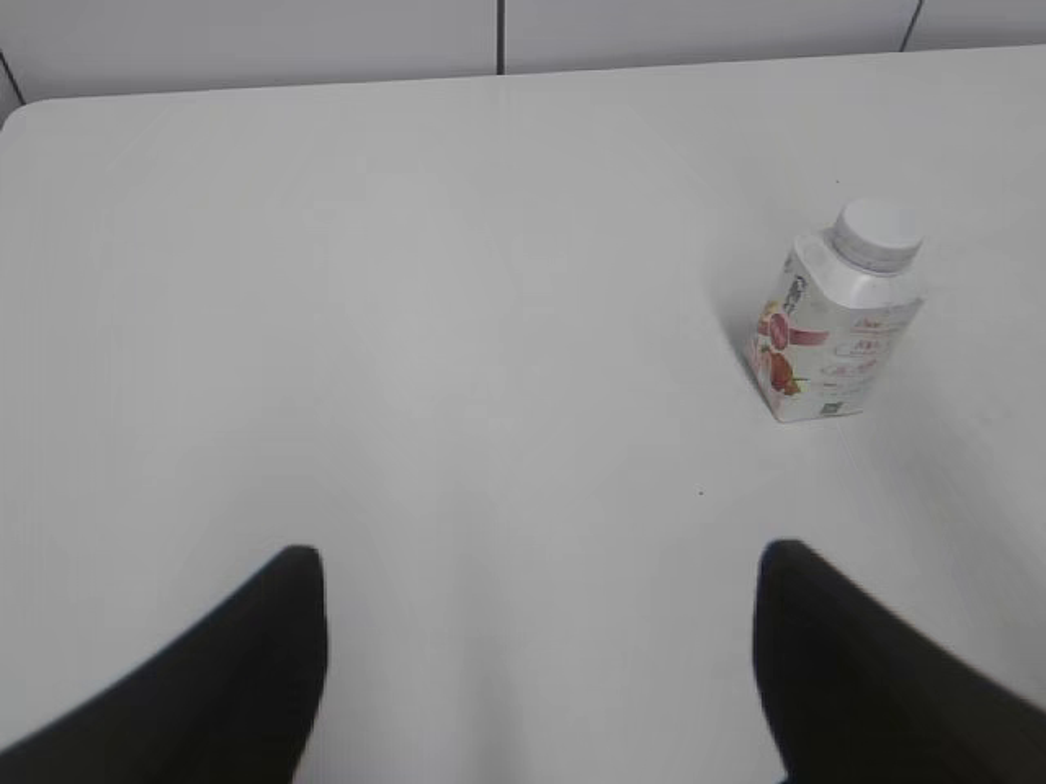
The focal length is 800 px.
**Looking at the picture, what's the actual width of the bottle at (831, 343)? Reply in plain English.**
The breadth of the bottle at (831, 343) is about 44 mm.

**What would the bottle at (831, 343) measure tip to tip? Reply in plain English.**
The length of the bottle at (831, 343) is about 90 mm.

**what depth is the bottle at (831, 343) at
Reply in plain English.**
The z-distance from the camera to the bottle at (831, 343) is 280 mm.

